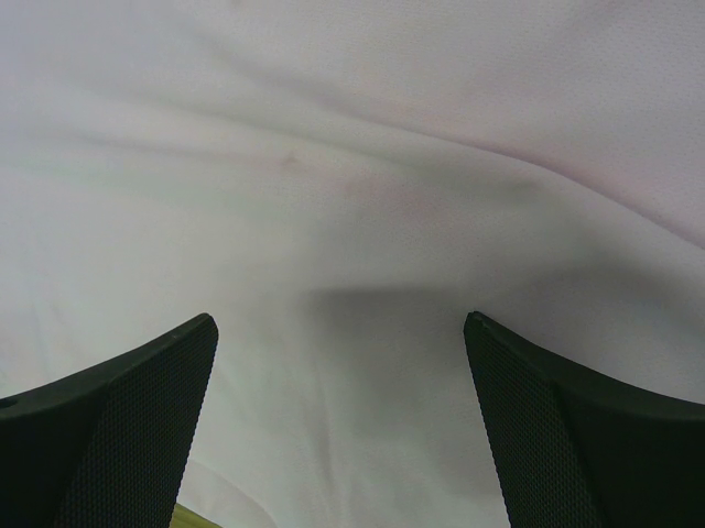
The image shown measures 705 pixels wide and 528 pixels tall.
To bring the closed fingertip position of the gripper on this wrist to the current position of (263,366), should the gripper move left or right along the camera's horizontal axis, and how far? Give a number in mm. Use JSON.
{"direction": "left", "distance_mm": 35}

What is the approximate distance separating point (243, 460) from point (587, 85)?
0.211m

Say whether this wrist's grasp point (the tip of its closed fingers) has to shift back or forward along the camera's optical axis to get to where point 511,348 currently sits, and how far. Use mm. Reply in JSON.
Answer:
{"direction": "back", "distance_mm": 41}

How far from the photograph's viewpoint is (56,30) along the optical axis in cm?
21.1

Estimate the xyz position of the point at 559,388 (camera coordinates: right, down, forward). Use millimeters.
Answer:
(39, 24, 82)

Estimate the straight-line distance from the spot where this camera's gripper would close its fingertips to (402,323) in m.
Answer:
0.027

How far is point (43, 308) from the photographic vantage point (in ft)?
0.853

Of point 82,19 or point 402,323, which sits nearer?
point 402,323

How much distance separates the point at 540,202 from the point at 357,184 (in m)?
0.063

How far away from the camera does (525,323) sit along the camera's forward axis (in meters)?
0.143

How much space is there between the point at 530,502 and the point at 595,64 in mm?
117

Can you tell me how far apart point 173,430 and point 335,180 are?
0.324 feet

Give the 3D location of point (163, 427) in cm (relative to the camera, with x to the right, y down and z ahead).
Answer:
(-4.9, 4.1, 10.9)

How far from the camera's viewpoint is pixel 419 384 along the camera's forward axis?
6.46 inches

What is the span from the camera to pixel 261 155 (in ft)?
0.572

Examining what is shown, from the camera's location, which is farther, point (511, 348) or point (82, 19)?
point (82, 19)

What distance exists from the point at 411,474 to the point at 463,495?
21mm

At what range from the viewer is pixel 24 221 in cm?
25.2

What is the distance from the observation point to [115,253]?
223mm

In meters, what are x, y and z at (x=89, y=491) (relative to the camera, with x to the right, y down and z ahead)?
(-0.050, 0.042, 0.080)

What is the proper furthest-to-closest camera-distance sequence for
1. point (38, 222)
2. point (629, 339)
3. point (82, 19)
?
point (38, 222) → point (82, 19) → point (629, 339)

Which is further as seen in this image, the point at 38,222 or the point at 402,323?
the point at 38,222

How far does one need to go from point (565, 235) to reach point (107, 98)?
0.210 metres

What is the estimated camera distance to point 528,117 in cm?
13.1

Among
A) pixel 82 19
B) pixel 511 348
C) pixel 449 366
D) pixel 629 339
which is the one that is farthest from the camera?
pixel 82 19

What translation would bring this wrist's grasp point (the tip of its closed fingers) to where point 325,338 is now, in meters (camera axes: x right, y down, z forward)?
(-0.006, 0.010, 0.029)

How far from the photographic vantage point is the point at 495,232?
0.142m
